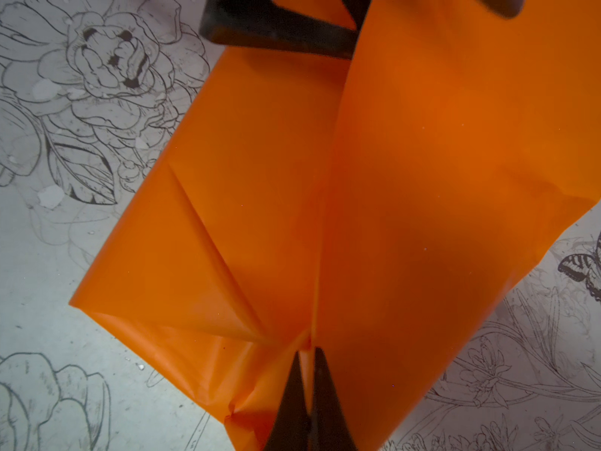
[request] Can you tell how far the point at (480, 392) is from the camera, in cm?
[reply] 18.7 centimeters, roughly.
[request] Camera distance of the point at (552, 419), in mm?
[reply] That's 199 millimeters.
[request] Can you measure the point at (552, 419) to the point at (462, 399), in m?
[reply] That's roughly 0.088 meters.
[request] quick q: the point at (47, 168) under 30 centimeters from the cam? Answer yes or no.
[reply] Yes
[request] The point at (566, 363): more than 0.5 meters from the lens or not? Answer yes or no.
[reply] No
